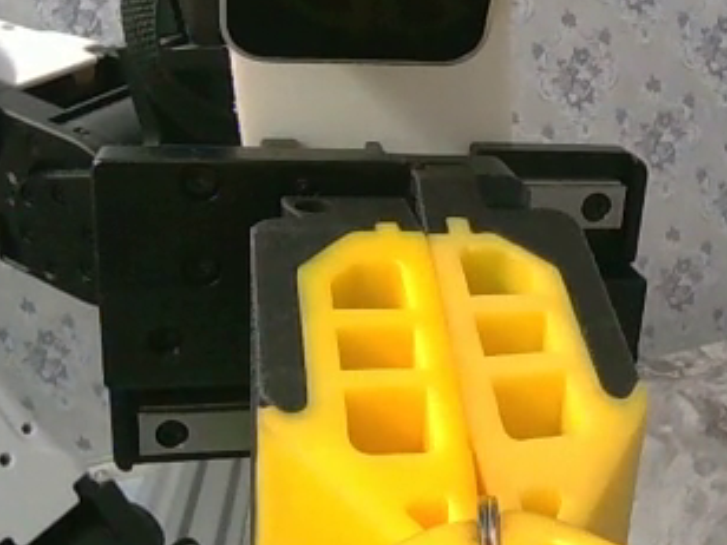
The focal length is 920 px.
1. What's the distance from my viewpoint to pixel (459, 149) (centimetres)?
I'd estimate 17.1 centimetres.
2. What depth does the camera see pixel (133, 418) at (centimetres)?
I'd estimate 18.0 centimetres.
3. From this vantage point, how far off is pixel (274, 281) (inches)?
It's 5.1 inches away.
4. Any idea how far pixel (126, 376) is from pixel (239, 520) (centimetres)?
Estimated: 53.7 centimetres.
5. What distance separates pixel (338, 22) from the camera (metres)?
0.149 metres, roughly.
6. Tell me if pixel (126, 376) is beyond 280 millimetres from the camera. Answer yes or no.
No.
